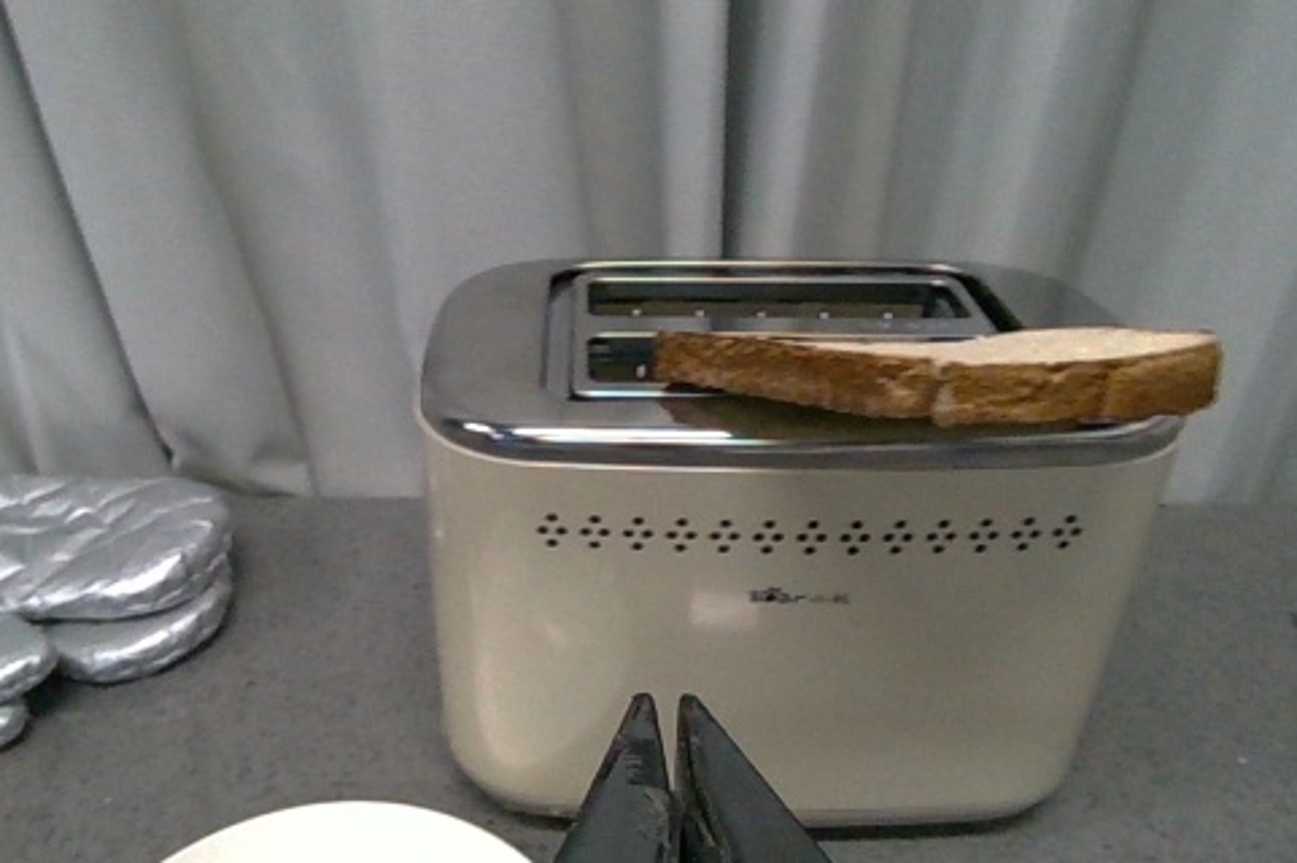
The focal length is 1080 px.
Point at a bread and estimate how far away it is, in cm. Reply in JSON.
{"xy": [939, 373], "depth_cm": 24.8}
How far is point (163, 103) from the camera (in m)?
0.500
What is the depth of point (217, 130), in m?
0.525
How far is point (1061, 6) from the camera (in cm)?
49.1
